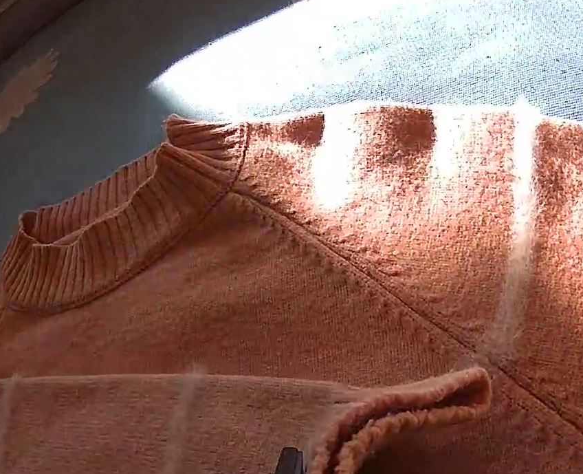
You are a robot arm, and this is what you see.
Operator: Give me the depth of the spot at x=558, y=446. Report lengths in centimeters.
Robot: Around 13.0 centimeters.
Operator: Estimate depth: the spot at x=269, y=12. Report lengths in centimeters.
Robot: Around 34.2 centimeters.
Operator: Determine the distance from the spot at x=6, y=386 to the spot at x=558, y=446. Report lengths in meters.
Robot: Around 0.292 meters.
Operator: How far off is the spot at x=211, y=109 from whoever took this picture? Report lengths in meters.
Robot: Around 0.305 meters.
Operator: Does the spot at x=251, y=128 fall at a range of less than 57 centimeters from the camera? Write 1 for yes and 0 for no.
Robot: 1
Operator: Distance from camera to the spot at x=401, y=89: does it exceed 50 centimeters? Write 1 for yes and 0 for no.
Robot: 0
